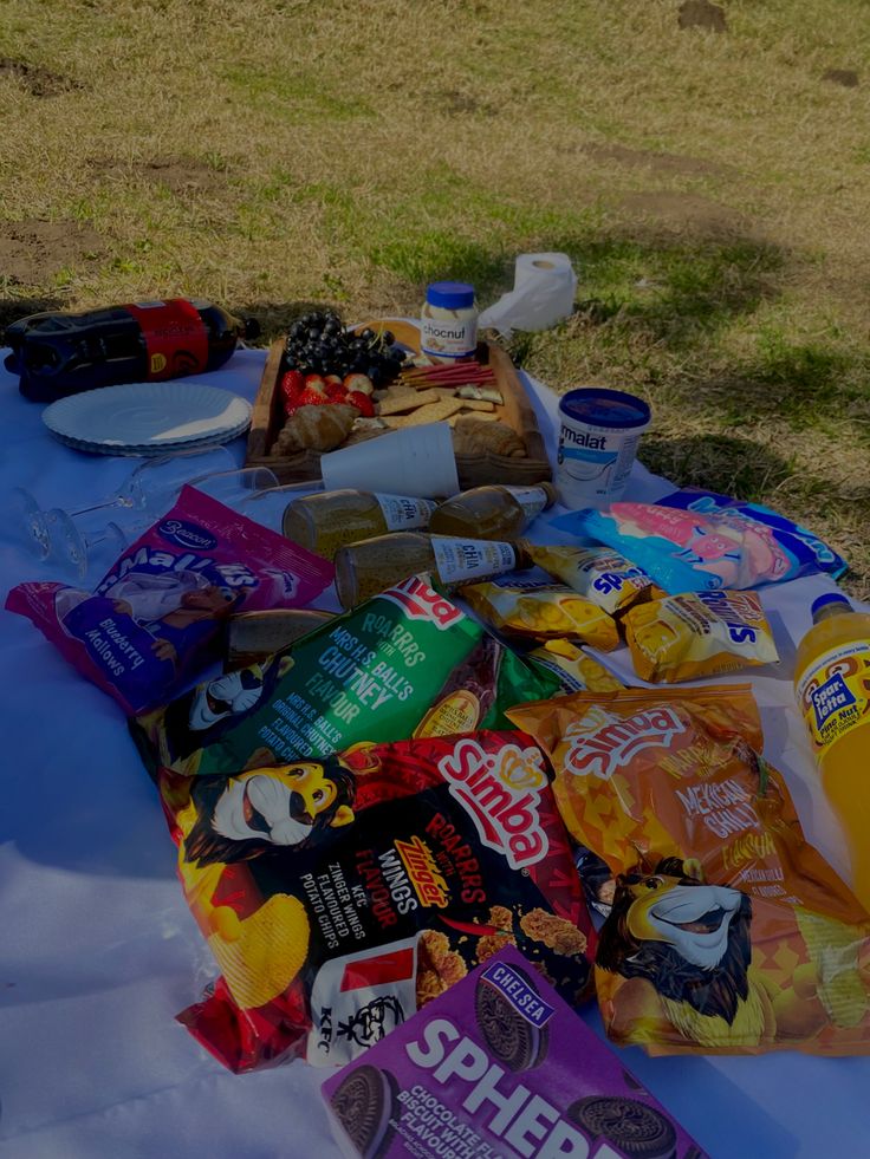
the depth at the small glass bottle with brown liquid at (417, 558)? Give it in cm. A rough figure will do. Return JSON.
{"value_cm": 116}
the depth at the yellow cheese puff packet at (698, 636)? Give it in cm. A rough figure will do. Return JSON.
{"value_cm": 113}
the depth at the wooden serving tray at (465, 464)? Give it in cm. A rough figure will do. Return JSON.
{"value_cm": 138}
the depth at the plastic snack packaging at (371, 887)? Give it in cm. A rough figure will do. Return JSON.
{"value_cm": 87}
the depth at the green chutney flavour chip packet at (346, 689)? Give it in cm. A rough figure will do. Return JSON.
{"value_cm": 100}
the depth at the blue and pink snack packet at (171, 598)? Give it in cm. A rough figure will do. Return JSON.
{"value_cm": 110}
